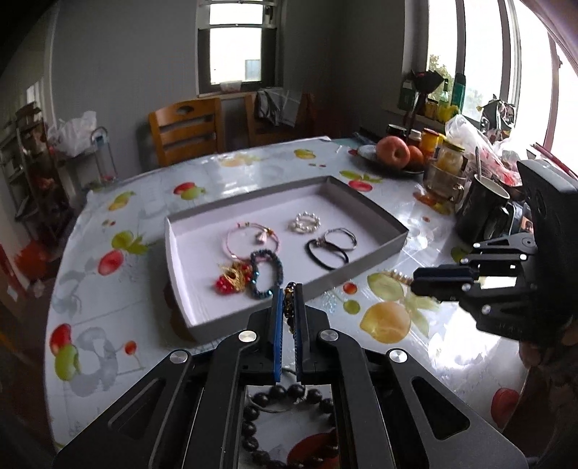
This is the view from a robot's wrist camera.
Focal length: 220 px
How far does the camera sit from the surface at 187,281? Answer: ~240 millimeters
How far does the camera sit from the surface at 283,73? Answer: ~1114 millimeters
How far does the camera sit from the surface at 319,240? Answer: ~299 millimeters
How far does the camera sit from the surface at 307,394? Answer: ~148 millimeters
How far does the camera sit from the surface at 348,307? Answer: ~226 millimeters
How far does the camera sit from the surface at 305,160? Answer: ~547 millimeters
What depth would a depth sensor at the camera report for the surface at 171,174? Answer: ~488 millimeters
